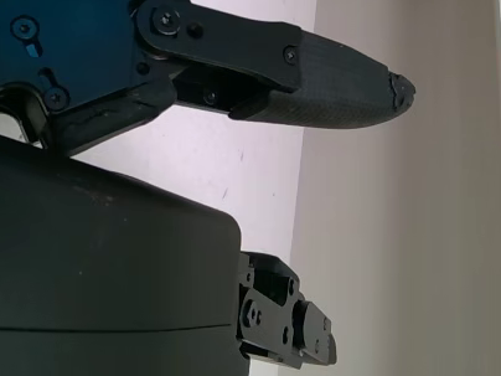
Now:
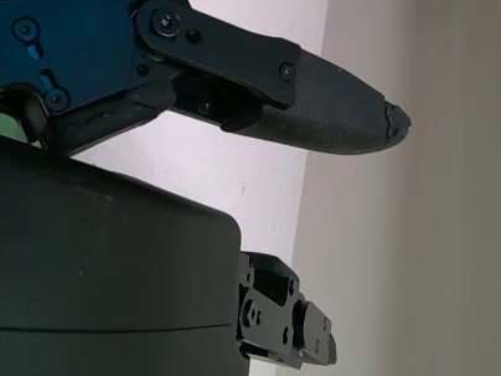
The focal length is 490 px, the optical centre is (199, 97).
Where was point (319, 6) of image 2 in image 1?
out of view
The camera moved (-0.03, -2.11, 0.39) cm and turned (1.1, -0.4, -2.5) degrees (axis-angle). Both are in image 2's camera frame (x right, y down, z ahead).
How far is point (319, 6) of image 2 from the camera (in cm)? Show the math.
Same point in image 1: out of view, so can't triangulate
Depth by eye: about 75.8 cm
